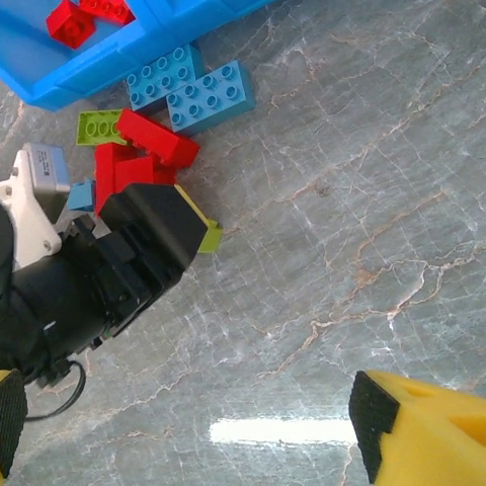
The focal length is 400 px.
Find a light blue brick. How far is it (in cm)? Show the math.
Location: (223, 95)
Opposite edges: (170, 117), (251, 81)
Size in the image = sqrt((251 - 170)**2 + (117 - 81)**2) = 89 px
Physical size ~ 6.6 cm
Depth = focal length * physical size / size in the image = 400 * 6.6 / 89 = 29.7 cm
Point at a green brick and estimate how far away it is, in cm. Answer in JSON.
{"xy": [96, 126], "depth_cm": 36.4}
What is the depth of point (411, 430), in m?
0.07
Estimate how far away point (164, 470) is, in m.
0.34
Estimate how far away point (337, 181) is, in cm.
26.2
